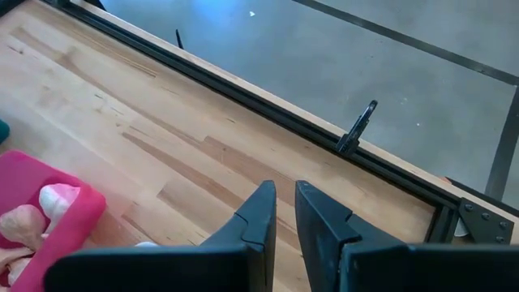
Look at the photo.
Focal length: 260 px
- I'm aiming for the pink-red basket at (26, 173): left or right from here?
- Left, as far as I can tell.
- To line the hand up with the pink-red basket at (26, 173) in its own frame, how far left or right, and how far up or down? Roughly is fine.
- You'd move 0.33 metres left and 0.10 metres down.
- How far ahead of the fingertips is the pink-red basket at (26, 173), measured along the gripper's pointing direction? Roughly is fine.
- Estimated 0.21 metres.
